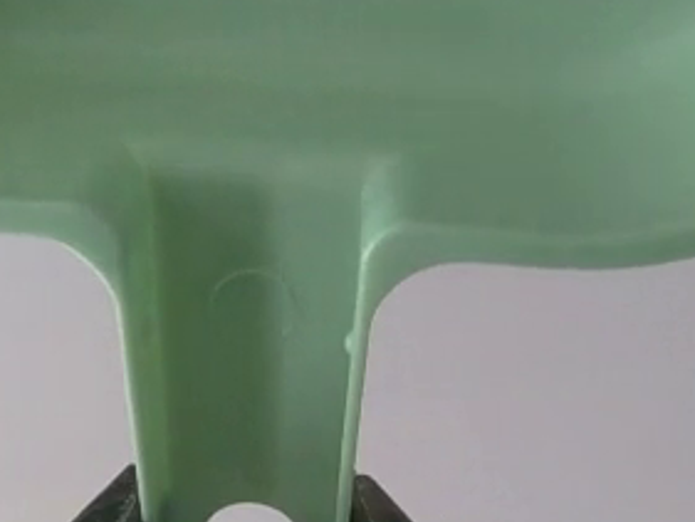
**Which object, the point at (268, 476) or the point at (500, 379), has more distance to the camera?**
The point at (500, 379)

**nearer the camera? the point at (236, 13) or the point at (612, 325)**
The point at (236, 13)

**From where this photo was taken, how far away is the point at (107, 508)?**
116mm

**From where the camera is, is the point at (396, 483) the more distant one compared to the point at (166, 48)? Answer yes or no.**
Yes

